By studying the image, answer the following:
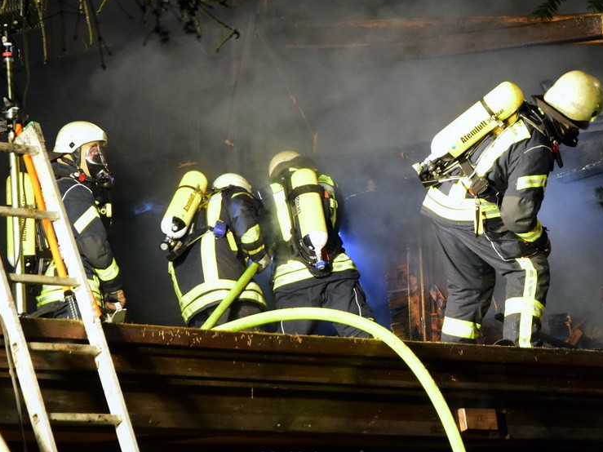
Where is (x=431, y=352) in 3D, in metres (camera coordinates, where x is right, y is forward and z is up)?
(0.58, 8.71, -0.56)

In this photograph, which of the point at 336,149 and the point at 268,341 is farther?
the point at 336,149

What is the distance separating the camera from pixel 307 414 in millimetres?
8383

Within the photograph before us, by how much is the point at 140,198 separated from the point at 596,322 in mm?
4284

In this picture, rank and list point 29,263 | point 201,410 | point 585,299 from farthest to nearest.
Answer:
point 585,299 → point 29,263 → point 201,410

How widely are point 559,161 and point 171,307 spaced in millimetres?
6898

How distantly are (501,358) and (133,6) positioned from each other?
9.62 m

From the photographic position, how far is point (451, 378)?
350 inches

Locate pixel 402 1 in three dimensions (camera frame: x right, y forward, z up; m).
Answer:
(0.92, 17.86, 2.05)

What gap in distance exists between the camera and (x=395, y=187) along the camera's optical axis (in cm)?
1724

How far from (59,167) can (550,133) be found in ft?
12.4

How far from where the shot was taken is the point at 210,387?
798 centimetres

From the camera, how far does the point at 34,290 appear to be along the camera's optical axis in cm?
1375

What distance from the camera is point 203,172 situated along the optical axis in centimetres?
1745

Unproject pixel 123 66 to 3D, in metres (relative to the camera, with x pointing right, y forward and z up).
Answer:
(-1.55, 17.16, 1.39)

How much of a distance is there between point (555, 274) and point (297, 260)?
133 inches

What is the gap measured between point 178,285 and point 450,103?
4176mm

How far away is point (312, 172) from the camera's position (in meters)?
14.1

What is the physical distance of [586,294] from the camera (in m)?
16.6

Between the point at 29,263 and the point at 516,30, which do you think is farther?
the point at 516,30

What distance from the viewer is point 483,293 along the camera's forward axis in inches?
484

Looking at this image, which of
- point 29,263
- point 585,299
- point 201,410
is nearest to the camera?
point 201,410
